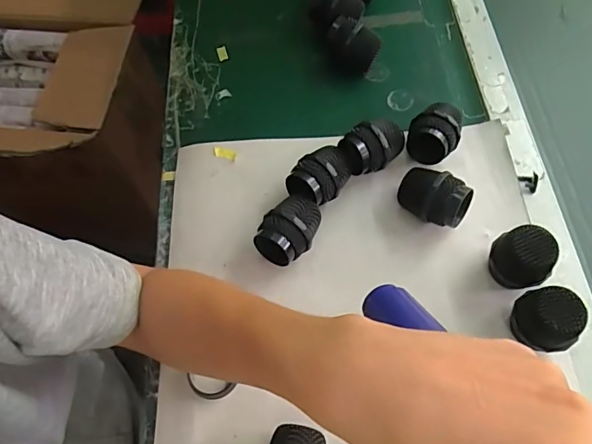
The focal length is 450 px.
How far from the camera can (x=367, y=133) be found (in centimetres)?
42.7

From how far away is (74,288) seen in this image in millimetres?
285

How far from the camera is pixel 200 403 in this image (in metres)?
0.380

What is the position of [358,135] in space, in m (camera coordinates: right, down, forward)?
(0.060, -0.082, 0.430)

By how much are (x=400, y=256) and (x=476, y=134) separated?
161 millimetres

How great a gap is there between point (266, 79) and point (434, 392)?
1.429 feet

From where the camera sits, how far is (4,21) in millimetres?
960

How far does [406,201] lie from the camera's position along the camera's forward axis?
42.3 centimetres

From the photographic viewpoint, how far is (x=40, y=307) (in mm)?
264

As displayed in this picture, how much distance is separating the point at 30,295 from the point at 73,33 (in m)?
0.843

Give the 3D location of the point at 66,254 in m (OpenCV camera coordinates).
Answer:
(-0.145, 0.020, 0.288)

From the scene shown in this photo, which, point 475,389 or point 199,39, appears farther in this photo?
point 199,39

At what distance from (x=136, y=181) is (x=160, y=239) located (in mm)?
588

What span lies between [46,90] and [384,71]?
74.8 cm

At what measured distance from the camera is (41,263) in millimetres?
273

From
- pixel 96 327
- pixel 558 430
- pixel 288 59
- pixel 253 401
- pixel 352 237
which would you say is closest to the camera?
pixel 558 430

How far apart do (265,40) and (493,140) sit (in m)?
0.290

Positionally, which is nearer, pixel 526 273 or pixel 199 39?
pixel 526 273

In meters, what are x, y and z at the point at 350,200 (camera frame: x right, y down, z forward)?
(0.054, -0.021, 0.444)

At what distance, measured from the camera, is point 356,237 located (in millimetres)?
423

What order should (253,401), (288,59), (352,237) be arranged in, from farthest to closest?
(288,59) > (352,237) > (253,401)

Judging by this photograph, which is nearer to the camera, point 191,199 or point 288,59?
point 191,199

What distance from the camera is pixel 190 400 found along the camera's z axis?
1.253ft
